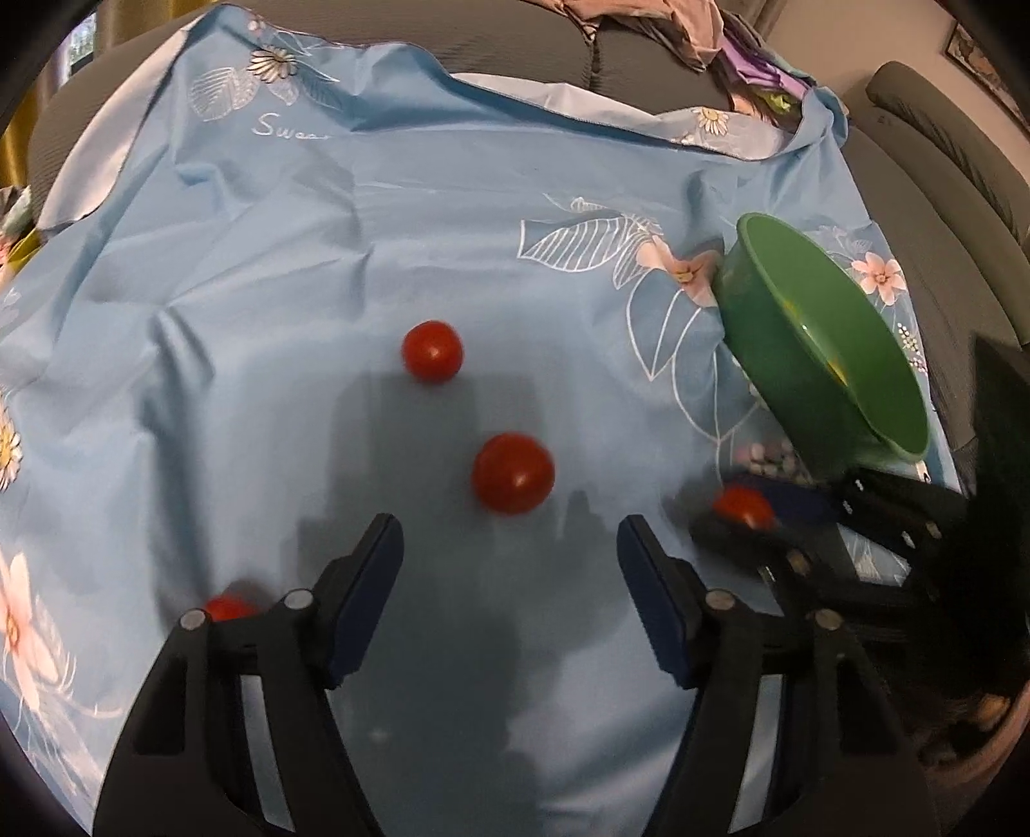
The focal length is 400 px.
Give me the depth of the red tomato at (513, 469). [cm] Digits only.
14.0
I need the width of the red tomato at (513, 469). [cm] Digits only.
3.1
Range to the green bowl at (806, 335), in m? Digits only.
0.147
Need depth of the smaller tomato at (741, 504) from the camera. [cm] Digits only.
14.0
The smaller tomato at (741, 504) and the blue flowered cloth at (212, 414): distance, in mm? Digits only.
233
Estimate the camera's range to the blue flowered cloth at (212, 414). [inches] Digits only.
5.5
